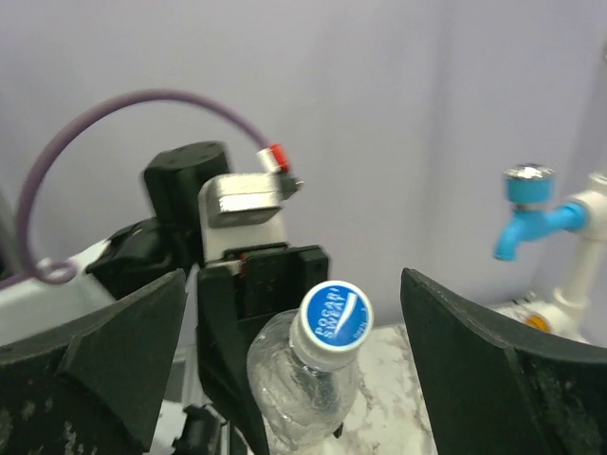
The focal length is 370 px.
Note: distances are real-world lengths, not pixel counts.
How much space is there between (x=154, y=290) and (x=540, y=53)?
73.9 cm

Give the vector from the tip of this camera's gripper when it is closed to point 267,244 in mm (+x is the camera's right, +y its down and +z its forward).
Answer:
(-22, -10, 118)

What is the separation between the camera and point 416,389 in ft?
2.30

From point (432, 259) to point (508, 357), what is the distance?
0.78 m

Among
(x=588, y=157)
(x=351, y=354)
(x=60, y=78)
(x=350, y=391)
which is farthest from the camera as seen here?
(x=588, y=157)

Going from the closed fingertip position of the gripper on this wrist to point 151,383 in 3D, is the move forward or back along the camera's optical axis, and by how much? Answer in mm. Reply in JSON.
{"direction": "back", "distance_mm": 34}

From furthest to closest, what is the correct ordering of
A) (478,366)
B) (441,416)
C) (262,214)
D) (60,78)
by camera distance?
(60,78), (262,214), (441,416), (478,366)

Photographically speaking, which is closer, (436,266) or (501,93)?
(501,93)

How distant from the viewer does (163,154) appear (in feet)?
1.03

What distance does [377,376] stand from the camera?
73.1 centimetres

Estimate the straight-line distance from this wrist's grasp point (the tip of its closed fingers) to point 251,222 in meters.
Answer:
0.11

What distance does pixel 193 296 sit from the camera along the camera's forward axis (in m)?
0.76

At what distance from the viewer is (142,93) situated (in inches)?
21.33

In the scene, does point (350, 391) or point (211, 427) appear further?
point (211, 427)

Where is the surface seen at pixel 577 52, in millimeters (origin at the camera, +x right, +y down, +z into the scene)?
(465, -305, 631)

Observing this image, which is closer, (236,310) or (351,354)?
(351,354)

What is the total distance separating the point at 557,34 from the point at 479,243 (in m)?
0.41

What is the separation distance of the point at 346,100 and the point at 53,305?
487 millimetres

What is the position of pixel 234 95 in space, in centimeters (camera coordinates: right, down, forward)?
(-11.0, -20.7, 56.8)

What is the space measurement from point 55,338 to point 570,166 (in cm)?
89.3

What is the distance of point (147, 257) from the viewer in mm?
318

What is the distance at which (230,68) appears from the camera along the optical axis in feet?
1.80

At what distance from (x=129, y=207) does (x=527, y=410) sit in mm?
660

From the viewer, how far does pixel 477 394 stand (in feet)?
0.26

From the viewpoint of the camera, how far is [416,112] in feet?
2.07

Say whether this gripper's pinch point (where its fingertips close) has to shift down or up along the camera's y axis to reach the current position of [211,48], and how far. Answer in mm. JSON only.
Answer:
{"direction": "up", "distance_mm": 280}

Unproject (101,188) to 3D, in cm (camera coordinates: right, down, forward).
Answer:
(-33.4, -6.9, 60.1)
